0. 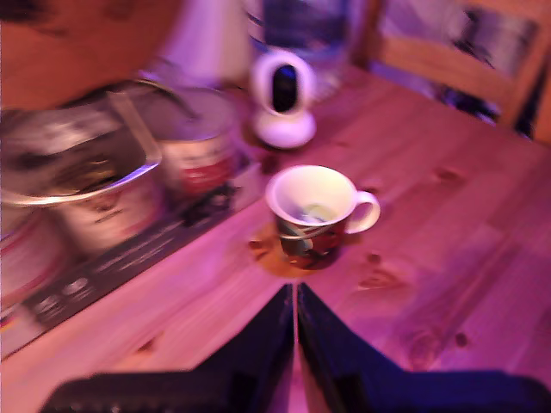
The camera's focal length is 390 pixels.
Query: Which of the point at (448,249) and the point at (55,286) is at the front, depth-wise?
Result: The point at (55,286).
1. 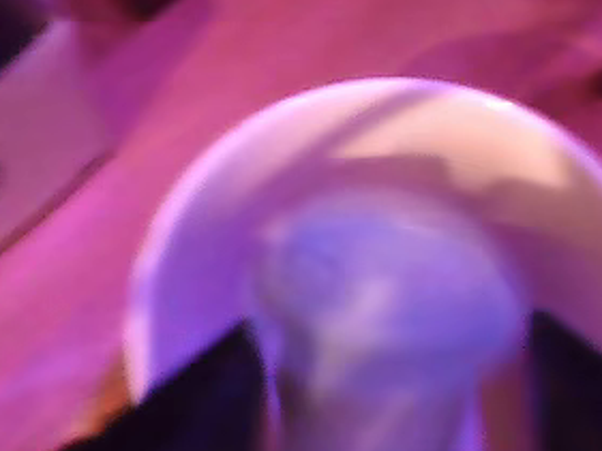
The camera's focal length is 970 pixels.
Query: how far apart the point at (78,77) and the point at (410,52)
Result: 9.3 cm.
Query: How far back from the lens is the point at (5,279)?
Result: 23.0 cm.
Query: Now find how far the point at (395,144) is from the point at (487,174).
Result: 1.7 cm.
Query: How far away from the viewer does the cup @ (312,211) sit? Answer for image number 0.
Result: 42.7 cm.
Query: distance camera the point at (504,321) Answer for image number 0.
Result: 36.1 cm.
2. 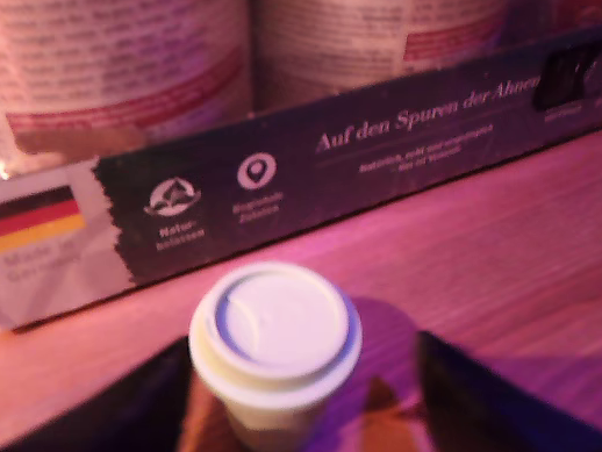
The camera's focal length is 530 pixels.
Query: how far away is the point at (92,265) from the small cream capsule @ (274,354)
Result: 7.2 cm.
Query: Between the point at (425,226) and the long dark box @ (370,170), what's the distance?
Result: 3.2 cm.
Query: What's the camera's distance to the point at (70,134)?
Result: 12.5 cm.
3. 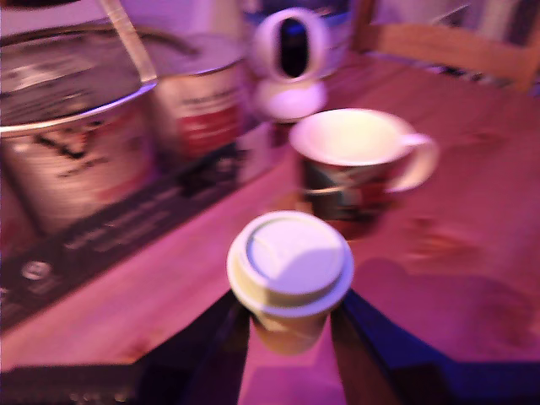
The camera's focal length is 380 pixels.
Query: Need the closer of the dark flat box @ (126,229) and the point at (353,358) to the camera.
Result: The point at (353,358).
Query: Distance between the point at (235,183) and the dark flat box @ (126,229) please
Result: 11.0 cm.
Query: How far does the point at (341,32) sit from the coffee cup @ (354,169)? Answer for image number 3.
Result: 35.3 cm.
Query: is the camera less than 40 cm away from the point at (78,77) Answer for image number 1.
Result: Yes.
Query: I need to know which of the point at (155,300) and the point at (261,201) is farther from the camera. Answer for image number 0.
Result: The point at (261,201).
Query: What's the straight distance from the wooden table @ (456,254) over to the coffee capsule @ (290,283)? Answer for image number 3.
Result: 24.1 cm.
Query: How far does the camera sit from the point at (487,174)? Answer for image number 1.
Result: 17.0 cm.
